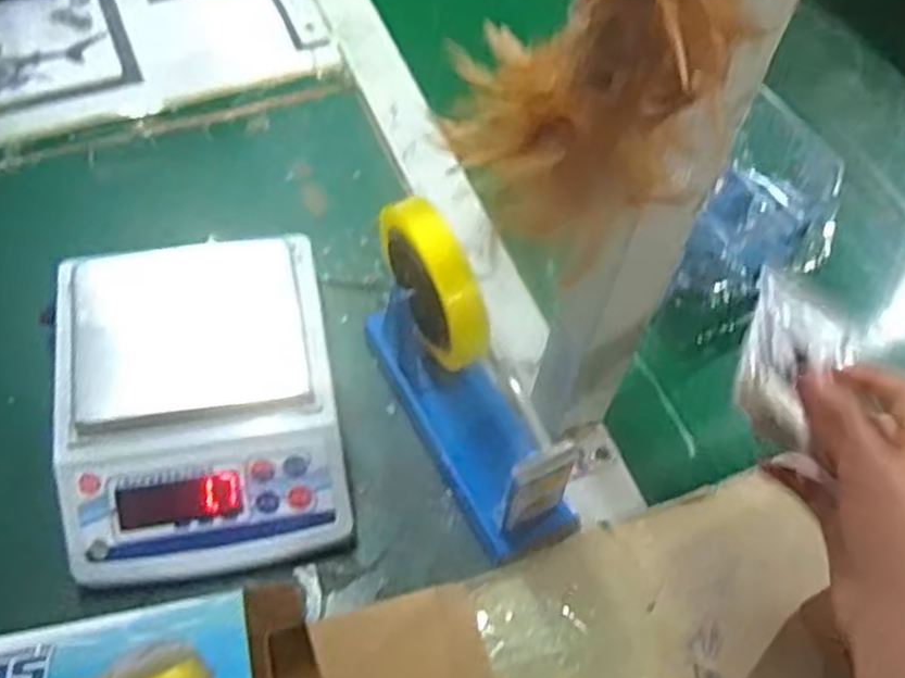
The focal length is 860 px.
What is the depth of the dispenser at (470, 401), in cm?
53.2
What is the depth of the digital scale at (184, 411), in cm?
57.8
